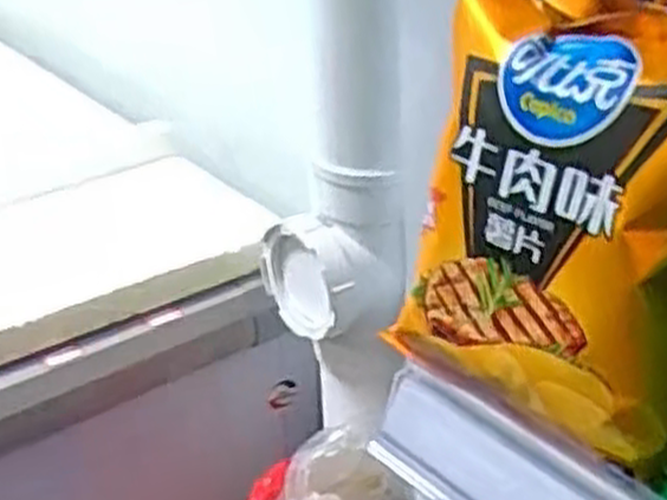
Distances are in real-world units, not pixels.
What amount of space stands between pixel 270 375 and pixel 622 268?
80.7 cm

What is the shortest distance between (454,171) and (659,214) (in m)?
0.082

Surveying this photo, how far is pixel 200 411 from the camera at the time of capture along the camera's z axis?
3.499 feet

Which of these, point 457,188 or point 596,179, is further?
point 457,188

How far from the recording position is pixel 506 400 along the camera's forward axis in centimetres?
37.4

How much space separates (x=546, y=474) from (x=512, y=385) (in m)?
0.037

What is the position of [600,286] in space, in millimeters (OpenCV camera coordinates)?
(95, 13, 331)

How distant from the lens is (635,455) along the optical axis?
349 mm

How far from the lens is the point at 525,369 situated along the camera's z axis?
35.9 cm

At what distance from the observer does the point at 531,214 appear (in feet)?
1.125

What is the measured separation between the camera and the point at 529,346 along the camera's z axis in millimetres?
351

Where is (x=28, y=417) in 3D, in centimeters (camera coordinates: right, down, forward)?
(-28.5, 15.8, 91.7)

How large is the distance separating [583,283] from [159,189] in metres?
0.995

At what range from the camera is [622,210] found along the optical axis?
1.041ft

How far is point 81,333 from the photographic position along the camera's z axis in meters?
0.946

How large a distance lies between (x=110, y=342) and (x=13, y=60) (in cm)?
117.9

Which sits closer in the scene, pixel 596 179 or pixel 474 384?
pixel 596 179

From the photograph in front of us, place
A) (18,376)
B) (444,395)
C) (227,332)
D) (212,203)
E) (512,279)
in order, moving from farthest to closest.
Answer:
(212,203)
(227,332)
(18,376)
(444,395)
(512,279)

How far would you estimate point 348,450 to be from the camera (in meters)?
0.940

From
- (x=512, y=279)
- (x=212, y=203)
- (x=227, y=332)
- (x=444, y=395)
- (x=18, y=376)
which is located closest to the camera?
(x=512, y=279)

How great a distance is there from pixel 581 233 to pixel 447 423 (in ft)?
0.374

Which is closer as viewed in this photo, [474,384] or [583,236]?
[583,236]

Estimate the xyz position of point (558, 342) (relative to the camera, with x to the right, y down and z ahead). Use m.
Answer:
(0.083, 0.034, 0.343)
